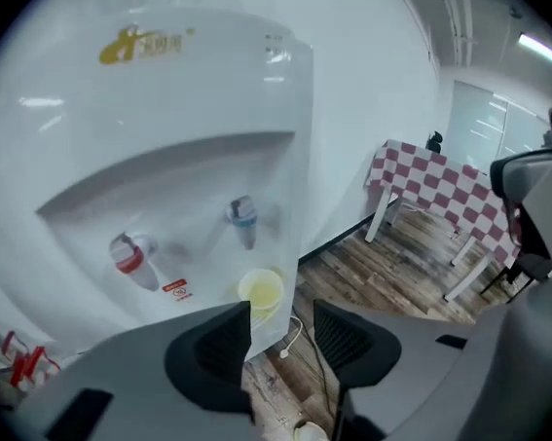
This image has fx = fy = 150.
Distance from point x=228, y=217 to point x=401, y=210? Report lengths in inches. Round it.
77

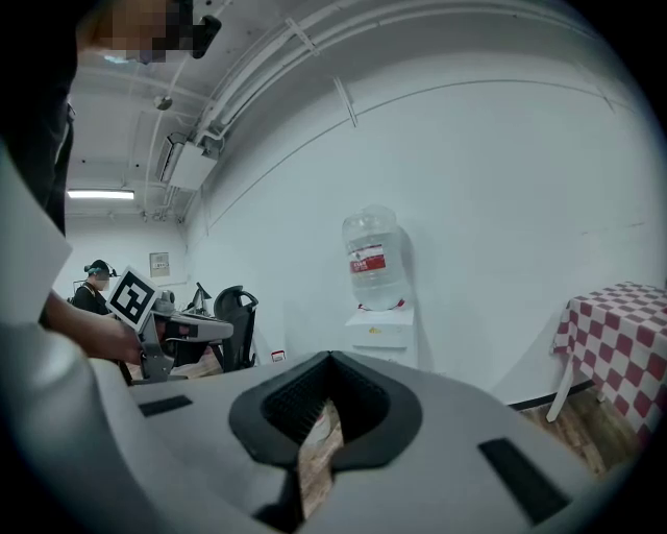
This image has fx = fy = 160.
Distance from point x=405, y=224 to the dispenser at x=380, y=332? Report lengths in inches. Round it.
21

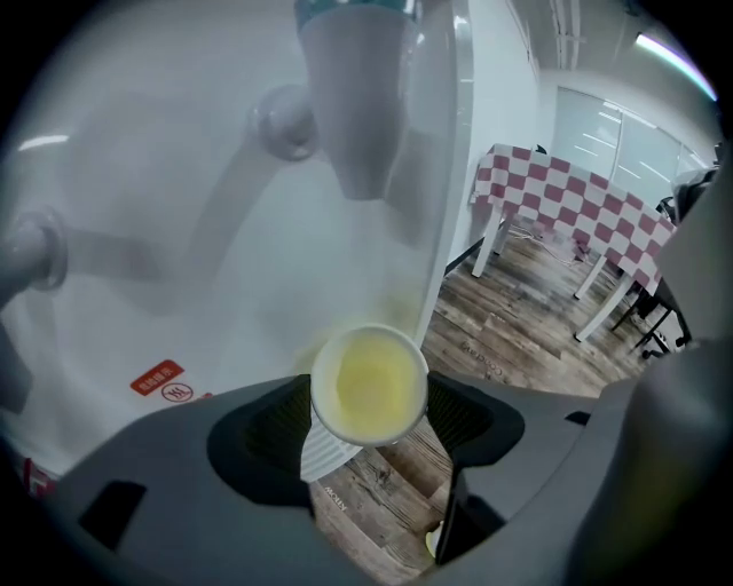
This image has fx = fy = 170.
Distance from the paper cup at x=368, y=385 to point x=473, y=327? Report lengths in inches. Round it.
30

